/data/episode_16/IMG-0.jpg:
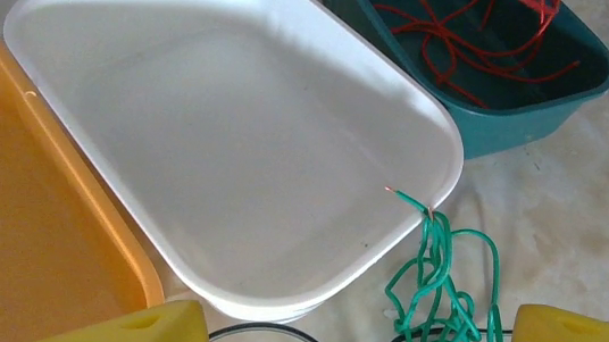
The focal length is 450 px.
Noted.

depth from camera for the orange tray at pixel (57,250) 22.6 cm
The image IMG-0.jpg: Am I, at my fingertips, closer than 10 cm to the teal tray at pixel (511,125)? no
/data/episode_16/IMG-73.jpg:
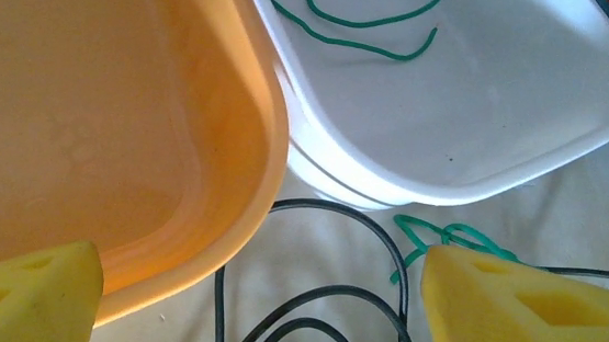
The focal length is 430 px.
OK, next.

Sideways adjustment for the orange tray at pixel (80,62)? 8.0 cm left
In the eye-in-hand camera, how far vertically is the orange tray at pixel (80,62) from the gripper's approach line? 0.7 cm up
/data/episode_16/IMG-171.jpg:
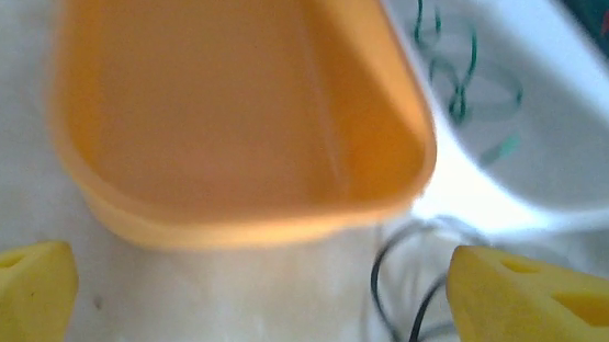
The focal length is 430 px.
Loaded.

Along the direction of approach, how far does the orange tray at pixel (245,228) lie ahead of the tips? 4.5 cm
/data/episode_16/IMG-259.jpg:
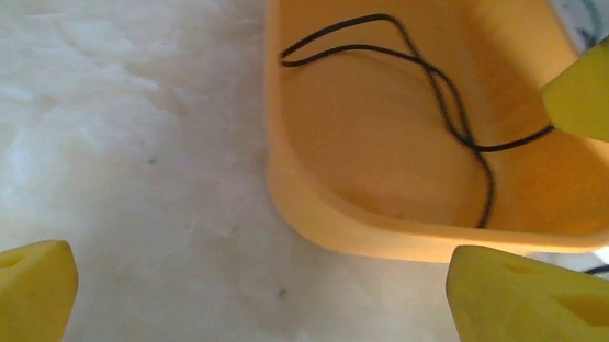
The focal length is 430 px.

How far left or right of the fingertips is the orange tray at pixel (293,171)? 1.1 cm right
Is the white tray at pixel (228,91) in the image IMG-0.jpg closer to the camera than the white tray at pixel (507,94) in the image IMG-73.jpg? no
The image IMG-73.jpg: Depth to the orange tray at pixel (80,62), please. 18.9 cm
